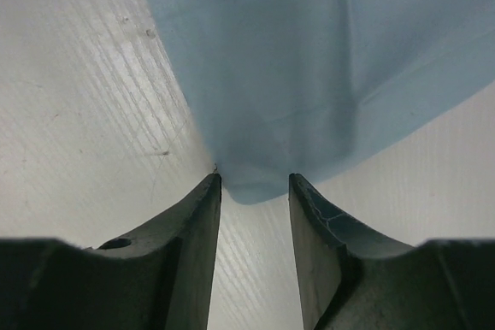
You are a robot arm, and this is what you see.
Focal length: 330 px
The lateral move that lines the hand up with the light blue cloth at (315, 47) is 2 cm right.
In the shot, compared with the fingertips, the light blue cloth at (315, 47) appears higher.
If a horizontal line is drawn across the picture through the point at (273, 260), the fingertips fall above it.
